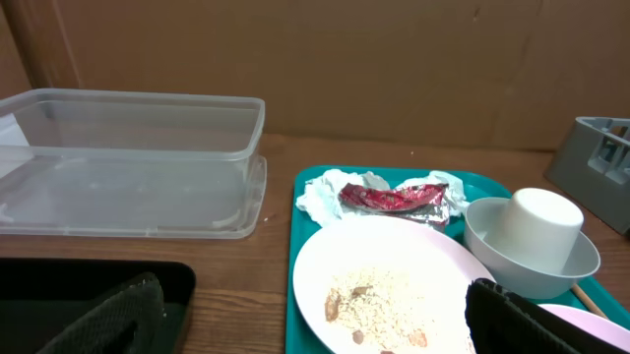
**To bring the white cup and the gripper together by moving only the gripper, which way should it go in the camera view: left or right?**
right

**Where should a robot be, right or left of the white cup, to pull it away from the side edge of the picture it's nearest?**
left

